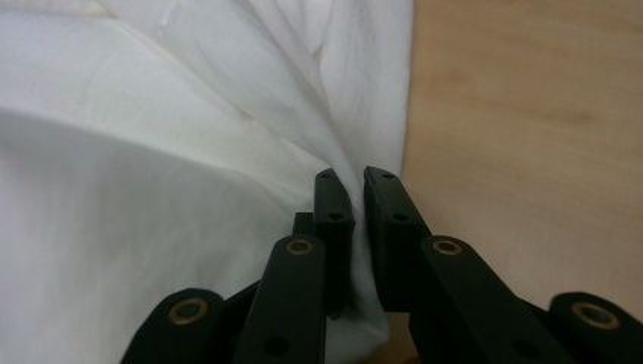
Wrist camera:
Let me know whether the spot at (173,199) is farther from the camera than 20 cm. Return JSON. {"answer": false}
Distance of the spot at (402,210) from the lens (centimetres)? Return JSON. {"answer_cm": 8.0}
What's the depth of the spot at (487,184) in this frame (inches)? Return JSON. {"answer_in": 4.9}
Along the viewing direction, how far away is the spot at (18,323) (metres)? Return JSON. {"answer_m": 0.120}
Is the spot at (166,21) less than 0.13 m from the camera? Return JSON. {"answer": false}
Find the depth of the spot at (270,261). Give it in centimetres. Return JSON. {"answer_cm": 6.7}
